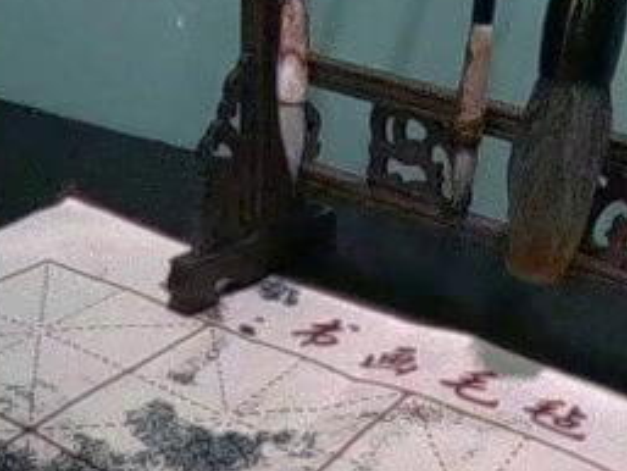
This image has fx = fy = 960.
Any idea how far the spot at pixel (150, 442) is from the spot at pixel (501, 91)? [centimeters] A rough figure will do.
25 centimeters.

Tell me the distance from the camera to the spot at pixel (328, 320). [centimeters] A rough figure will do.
42 centimeters.

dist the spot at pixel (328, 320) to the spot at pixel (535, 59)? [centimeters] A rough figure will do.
16 centimeters.

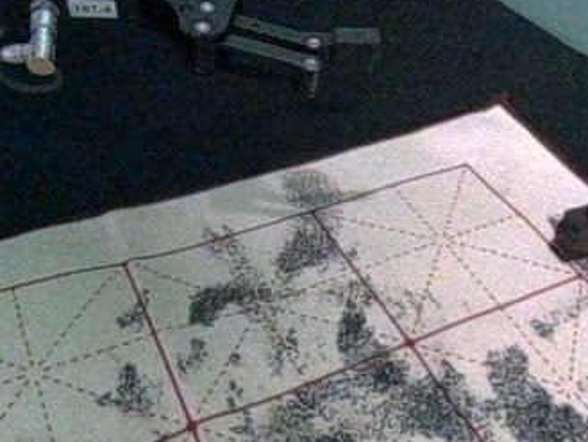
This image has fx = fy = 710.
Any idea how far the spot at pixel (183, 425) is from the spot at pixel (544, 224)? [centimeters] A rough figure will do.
21 centimeters.

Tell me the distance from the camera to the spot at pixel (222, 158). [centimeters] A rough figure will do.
40 centimeters.

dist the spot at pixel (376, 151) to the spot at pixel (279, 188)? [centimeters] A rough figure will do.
7 centimeters.

